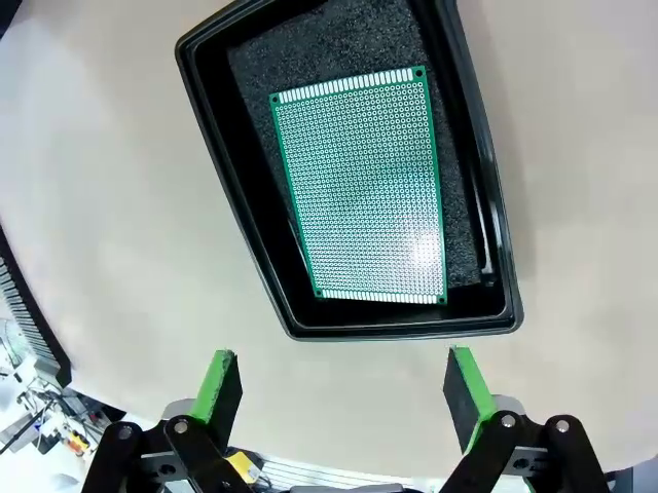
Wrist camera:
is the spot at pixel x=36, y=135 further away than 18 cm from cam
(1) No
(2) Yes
(2) Yes
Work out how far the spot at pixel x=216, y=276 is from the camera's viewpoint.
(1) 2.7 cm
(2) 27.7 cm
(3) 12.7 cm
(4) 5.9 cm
(2) 27.7 cm
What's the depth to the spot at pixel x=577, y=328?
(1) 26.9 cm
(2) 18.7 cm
(2) 18.7 cm
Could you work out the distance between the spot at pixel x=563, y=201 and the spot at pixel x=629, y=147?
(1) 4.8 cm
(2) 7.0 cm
(1) 4.8 cm
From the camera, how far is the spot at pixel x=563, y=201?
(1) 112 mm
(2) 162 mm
(2) 162 mm
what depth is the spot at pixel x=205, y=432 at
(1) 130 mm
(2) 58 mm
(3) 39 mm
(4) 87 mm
(4) 87 mm
